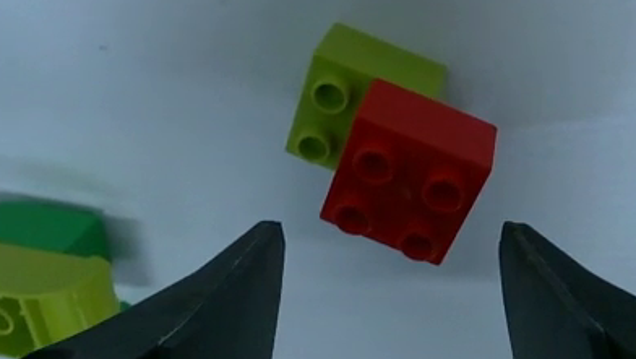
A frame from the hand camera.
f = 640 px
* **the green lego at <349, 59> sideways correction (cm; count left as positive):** +1
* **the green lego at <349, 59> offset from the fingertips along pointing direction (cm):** 3
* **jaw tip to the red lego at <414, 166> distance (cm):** 2
